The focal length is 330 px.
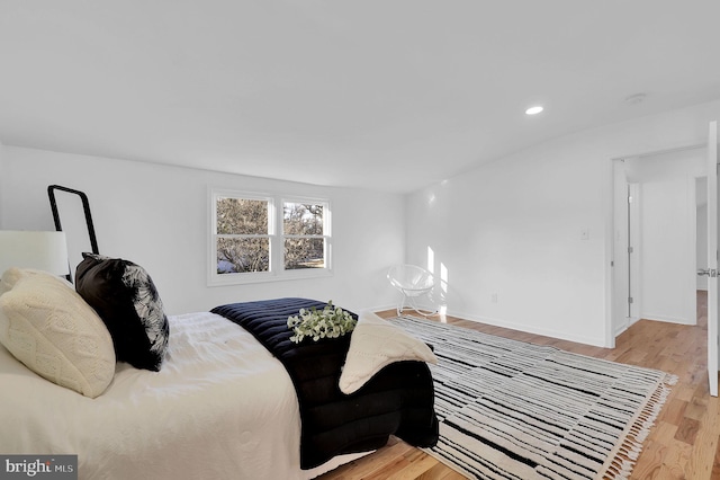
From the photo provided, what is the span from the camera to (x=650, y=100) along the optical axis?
3.03 m

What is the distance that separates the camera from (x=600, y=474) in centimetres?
164

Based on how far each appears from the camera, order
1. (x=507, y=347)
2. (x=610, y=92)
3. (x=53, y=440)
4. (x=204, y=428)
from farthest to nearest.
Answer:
1. (x=507, y=347)
2. (x=610, y=92)
3. (x=204, y=428)
4. (x=53, y=440)

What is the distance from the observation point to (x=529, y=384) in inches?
104

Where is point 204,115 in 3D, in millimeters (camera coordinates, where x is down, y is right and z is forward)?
(-1012, -1269, 2693)

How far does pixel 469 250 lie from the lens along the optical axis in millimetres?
4926

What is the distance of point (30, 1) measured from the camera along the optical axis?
154 centimetres

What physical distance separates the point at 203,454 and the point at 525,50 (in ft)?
9.41

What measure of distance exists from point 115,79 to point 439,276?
4613 millimetres

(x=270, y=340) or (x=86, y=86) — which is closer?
(x=270, y=340)

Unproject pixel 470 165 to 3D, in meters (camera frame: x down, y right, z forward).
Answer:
(-1.06, 1.56, 4.67)

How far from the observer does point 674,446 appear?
1.85 metres

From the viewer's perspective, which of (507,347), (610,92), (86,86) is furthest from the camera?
(507,347)

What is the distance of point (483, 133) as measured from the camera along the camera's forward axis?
3629 mm

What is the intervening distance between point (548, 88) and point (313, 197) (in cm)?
307

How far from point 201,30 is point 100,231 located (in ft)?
7.92

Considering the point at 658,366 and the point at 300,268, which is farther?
the point at 300,268

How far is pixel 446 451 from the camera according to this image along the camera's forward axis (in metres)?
1.83

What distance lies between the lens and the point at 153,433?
112cm

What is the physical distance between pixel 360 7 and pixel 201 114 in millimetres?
1573

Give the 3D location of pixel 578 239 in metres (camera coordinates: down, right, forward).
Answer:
(-0.01, 2.53, 3.82)

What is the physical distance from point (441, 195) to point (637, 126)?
2.50 meters

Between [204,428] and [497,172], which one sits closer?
[204,428]
